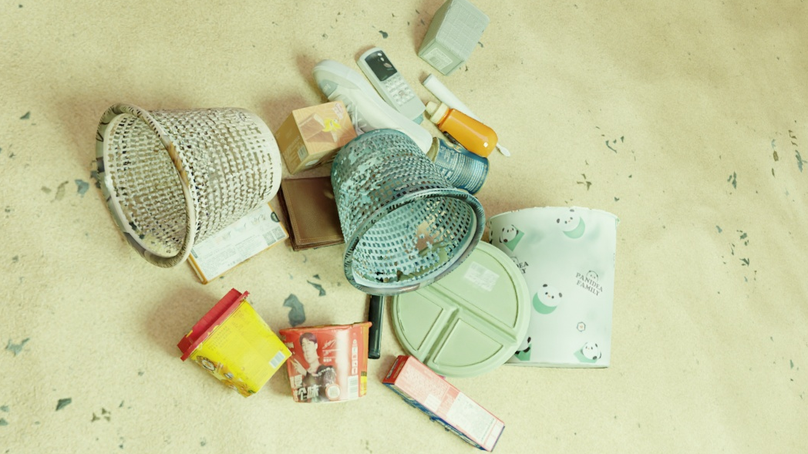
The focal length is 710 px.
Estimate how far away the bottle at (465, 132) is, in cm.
131.9
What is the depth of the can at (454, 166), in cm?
127.4
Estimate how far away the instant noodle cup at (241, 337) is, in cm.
98.8
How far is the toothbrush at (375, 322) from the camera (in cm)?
116.5
